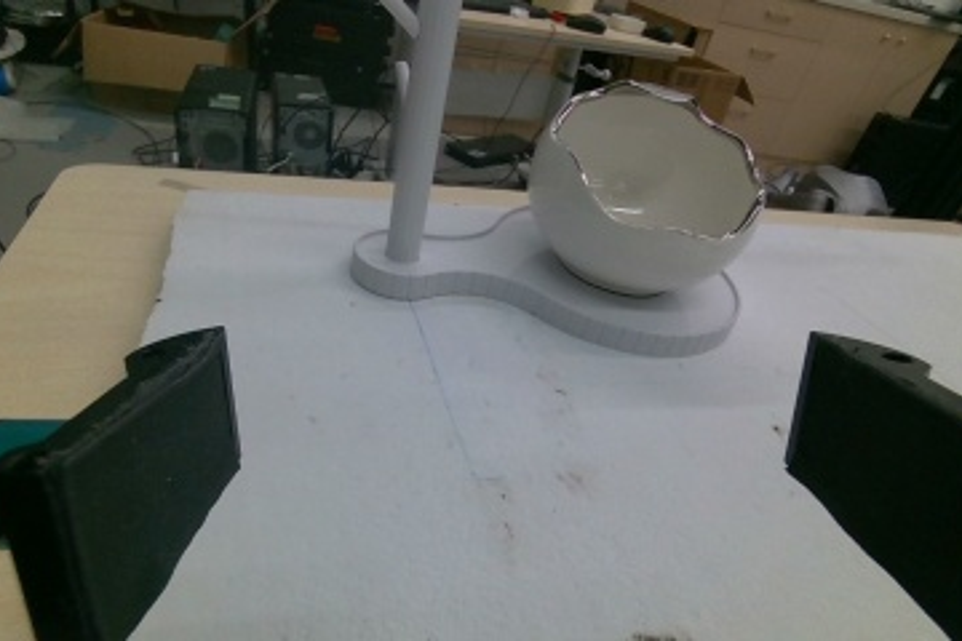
[request] How wide is the white bowl at (645, 182) from the gripper's point of view?
A) 131 millimetres B) 30 millimetres C) 63 millimetres
[reply] A) 131 millimetres
[request] What is the depth value of the white bowl at (645, 182)?
A) 201 millimetres B) 803 millimetres C) 402 millimetres D) 1605 millimetres
[reply] C) 402 millimetres
